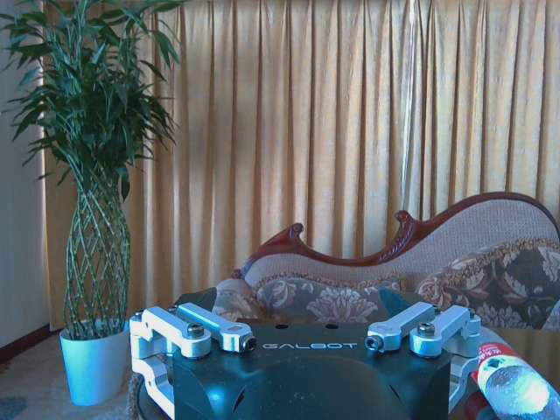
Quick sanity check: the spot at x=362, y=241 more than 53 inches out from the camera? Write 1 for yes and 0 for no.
1
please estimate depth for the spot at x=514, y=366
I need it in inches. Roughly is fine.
16
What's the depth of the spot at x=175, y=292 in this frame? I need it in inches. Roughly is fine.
95
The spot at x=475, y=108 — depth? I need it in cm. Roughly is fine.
229
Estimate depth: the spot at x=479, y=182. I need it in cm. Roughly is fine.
232
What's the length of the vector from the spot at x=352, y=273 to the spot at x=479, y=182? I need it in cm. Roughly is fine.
124
